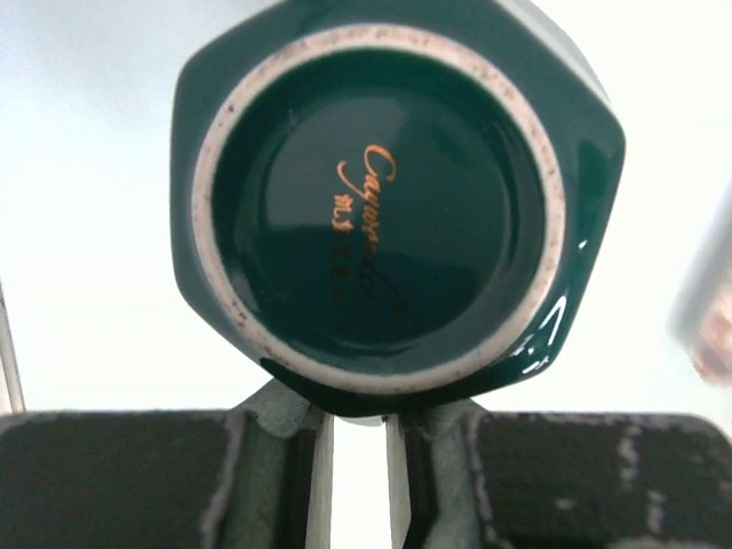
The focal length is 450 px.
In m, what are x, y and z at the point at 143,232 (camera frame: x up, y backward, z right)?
(0.023, -0.228, -0.116)

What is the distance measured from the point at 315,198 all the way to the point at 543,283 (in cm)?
3.9

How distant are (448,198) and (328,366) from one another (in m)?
0.03

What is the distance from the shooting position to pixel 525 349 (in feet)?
0.24

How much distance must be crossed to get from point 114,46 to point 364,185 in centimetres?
18.4

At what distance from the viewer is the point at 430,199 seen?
72 millimetres

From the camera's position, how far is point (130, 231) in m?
0.23

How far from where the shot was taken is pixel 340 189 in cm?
7.3

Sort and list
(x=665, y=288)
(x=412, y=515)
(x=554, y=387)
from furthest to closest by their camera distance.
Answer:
1. (x=554, y=387)
2. (x=665, y=288)
3. (x=412, y=515)

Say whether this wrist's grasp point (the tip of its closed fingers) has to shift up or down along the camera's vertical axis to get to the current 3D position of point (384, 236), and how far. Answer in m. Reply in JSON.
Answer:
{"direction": "up", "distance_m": 0.025}

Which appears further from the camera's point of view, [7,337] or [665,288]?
[665,288]

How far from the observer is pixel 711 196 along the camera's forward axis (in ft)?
0.82

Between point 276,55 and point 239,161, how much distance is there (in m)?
0.02

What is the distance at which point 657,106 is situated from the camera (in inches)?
8.89

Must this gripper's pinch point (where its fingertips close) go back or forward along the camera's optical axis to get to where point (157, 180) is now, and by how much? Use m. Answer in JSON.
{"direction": "forward", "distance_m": 0.068}

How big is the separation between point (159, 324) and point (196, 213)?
0.20m

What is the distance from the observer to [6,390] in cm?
26.1

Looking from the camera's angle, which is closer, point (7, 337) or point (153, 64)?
point (153, 64)

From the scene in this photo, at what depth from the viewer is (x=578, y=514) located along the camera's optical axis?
30 mm

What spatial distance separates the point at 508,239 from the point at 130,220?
21.1cm

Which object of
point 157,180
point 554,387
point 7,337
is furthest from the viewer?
point 554,387

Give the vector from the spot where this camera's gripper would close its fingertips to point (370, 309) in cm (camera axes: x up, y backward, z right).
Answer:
(1.2, 7.3, 0.2)

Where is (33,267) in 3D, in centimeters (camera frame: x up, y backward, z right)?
(0.6, -23.0, -17.5)

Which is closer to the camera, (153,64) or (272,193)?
(272,193)

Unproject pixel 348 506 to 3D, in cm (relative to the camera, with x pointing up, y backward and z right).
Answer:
(-16.8, -32.7, -1.6)

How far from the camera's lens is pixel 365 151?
7.1cm

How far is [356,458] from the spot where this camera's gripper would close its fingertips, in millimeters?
191
